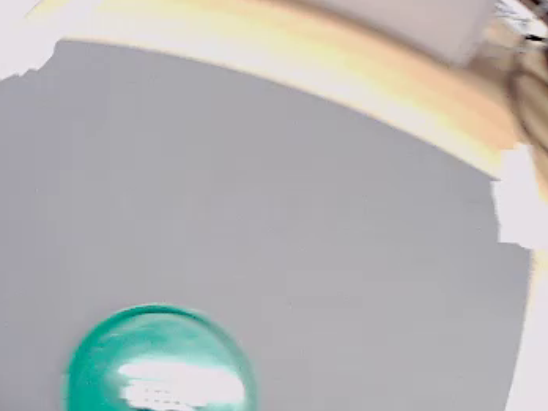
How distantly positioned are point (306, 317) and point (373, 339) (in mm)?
35

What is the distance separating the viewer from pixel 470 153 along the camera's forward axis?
259 millimetres

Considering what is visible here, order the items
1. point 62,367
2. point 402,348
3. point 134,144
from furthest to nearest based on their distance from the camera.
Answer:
point 134,144 → point 402,348 → point 62,367

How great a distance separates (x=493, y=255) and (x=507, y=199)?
48 millimetres

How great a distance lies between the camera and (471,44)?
0.875ft

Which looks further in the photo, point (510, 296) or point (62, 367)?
point (510, 296)

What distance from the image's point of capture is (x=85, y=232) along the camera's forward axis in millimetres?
202

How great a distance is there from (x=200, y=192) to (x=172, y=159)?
2.4 centimetres

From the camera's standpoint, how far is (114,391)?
0.169 meters

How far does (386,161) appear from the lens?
24.3 centimetres

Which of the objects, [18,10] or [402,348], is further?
[18,10]

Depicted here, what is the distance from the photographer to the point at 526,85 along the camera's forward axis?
320 mm

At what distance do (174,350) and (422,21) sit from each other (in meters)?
0.271

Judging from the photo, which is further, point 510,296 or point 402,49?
point 402,49

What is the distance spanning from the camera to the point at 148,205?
212 millimetres

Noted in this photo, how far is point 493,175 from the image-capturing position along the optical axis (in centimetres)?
25.6

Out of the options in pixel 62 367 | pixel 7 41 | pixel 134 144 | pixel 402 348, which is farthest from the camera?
pixel 7 41

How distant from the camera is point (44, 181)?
8.28 inches

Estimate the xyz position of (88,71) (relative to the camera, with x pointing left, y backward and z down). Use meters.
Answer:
(0.114, -0.246, -0.089)

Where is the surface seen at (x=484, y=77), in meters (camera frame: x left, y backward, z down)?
(-0.178, -0.303, -0.115)

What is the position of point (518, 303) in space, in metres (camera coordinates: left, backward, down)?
(-0.151, -0.219, 0.052)

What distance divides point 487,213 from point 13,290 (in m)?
0.270

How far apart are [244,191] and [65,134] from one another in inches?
4.24
